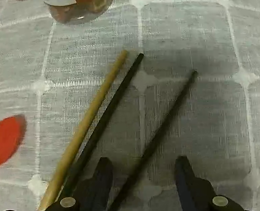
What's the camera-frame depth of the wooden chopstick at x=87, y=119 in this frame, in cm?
12.8
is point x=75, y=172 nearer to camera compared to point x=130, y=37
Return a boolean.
True
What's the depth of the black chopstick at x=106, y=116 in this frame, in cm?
12.9
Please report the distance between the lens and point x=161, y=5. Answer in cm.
15.1
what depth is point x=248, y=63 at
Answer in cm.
13.0
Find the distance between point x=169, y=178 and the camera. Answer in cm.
11.6
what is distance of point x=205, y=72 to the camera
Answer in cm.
13.2
